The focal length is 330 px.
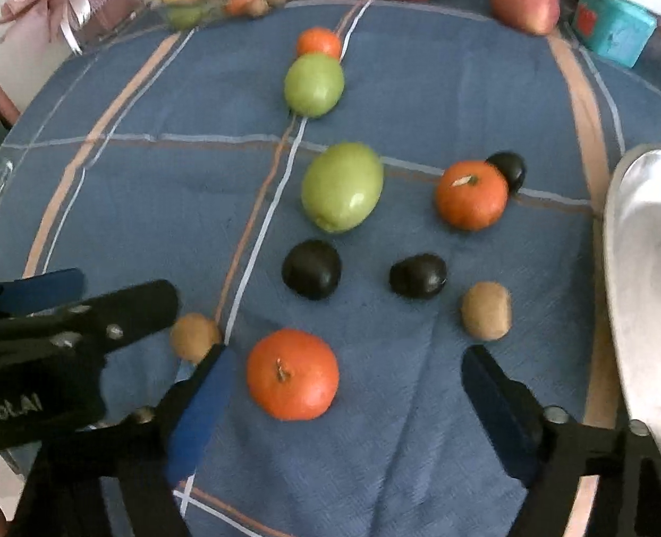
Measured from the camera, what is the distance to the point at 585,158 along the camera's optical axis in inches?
6.52

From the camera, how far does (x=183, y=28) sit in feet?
0.98

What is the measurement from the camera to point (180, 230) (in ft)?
0.62

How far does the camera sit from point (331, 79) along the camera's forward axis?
0.603ft

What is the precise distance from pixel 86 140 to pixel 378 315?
0.33 meters

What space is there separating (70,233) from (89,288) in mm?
65

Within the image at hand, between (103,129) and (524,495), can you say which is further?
(103,129)

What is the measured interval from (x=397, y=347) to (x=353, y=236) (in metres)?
0.06

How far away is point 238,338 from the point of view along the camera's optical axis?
161 millimetres

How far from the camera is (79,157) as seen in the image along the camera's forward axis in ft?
0.80

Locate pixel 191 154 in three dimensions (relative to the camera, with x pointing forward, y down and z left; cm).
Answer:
(21.1, -8.2, 10.2)

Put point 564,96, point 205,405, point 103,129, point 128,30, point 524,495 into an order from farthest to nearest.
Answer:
point 128,30 → point 103,129 → point 564,96 → point 524,495 → point 205,405

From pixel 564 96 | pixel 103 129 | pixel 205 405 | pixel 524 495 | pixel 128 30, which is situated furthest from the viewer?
pixel 128 30

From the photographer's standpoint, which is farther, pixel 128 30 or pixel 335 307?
pixel 128 30

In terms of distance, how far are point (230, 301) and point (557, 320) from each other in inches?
6.87

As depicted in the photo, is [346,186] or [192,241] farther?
[192,241]

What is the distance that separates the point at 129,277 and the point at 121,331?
4.54 inches

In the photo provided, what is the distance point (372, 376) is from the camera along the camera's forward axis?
0.15 m

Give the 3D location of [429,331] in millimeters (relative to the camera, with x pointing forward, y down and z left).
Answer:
(149, 31, -47)

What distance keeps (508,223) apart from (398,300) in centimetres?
7.8

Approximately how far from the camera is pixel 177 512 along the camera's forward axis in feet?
0.14

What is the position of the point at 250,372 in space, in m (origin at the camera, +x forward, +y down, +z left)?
(0.132, 0.044, 0.035)

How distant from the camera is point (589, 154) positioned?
0.17m
